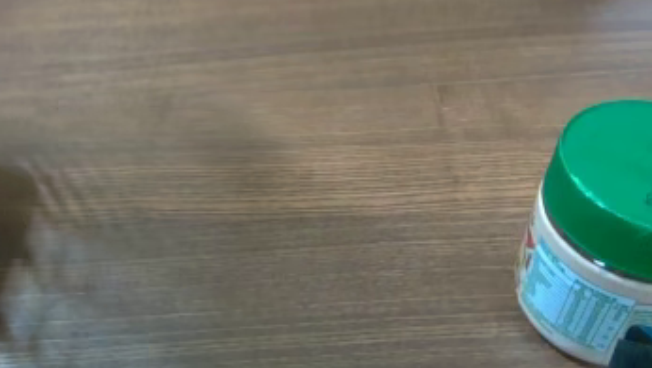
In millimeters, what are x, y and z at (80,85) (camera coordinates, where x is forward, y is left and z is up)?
(390, 161, 64)

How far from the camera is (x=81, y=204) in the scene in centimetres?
31.8

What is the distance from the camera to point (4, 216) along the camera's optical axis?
1.033 feet

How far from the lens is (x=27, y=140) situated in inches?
13.97

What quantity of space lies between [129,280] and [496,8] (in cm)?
31.1

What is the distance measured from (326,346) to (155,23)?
0.289m

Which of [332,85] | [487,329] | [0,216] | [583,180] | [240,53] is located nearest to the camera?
[583,180]

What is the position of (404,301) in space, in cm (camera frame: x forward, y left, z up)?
(27.2, -3.4, -5.1)

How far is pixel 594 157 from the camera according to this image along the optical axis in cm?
21.1

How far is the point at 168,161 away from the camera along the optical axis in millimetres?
339

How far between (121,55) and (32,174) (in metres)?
0.116

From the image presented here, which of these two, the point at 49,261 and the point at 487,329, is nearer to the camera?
the point at 487,329

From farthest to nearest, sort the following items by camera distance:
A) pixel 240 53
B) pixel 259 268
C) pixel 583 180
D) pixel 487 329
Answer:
pixel 240 53 → pixel 259 268 → pixel 487 329 → pixel 583 180

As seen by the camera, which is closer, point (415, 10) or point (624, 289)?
point (624, 289)

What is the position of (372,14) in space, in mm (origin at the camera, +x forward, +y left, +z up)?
(435, -33, 122)

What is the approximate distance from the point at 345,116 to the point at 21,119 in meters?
0.200

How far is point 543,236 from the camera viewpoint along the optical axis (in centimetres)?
22.6

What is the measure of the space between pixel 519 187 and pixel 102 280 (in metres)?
0.209

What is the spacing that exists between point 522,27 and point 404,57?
0.089 meters

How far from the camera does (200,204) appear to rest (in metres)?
0.315

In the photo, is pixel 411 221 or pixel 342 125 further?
pixel 342 125

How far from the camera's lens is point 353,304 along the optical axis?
272 mm

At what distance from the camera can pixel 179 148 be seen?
0.346m
